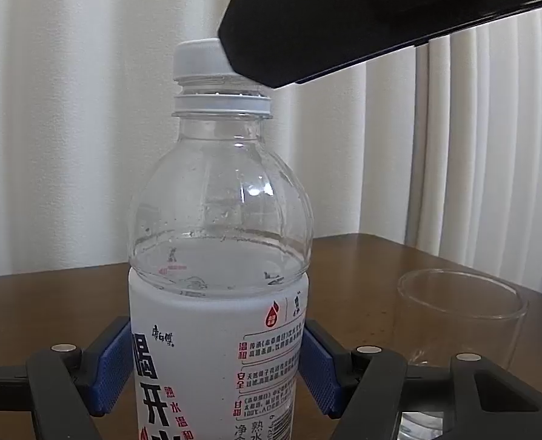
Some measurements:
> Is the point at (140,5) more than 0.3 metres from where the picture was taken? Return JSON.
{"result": true}
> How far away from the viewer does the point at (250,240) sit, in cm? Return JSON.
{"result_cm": 12.2}
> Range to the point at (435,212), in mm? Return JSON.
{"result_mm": 759}
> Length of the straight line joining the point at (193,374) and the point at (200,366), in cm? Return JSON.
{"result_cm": 0.4}
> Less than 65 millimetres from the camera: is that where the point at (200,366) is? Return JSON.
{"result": false}
